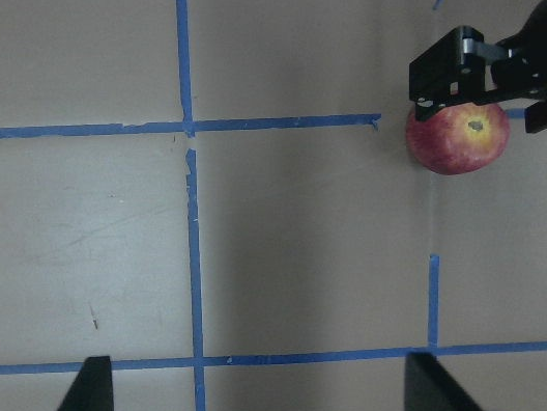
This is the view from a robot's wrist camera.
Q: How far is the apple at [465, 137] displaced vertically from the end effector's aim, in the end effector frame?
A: 3.0 inches up
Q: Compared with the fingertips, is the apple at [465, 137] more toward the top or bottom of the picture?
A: top
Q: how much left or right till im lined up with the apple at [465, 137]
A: 7.5 inches right
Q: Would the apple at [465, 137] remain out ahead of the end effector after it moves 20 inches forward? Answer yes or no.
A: no
